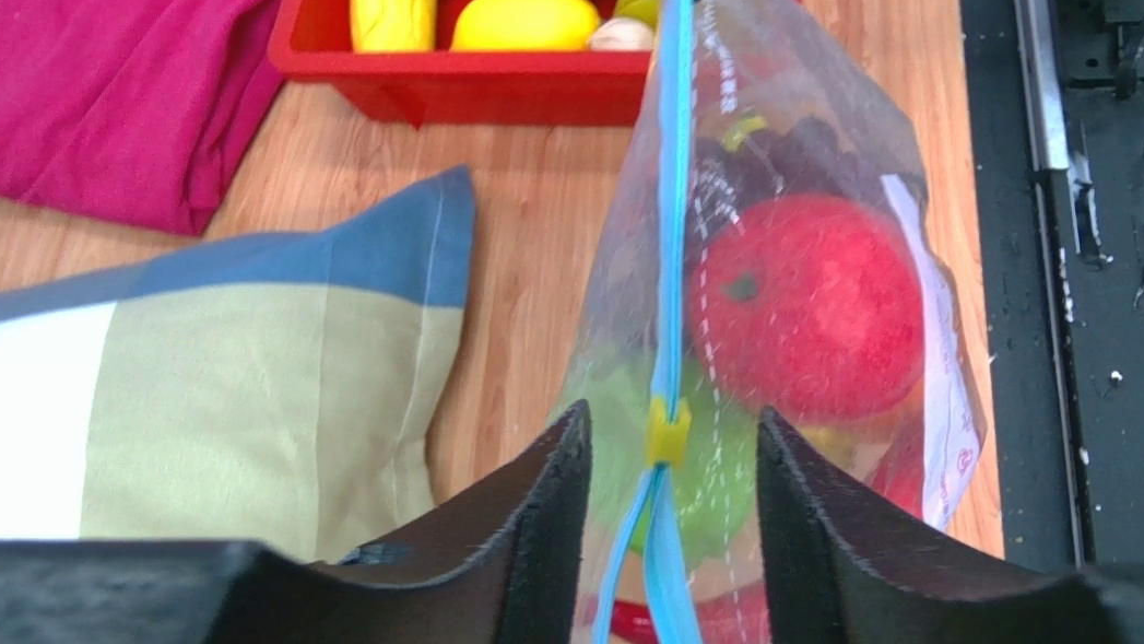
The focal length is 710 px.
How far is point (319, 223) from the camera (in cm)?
44.8
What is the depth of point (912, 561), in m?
0.076
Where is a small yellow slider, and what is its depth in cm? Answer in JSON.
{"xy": [670, 431], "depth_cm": 15.8}
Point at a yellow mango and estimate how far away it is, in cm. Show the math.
Position in the image: (527, 13)
Endpoints: (459, 15), (599, 15)
Apparent size = 599 - 459 = 140 px
Actual size ≈ 7.9 cm
Distance from the camera = focal length × actual size / apparent size = 710 × 7.9 / 140 = 40.1 cm
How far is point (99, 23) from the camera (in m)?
0.478
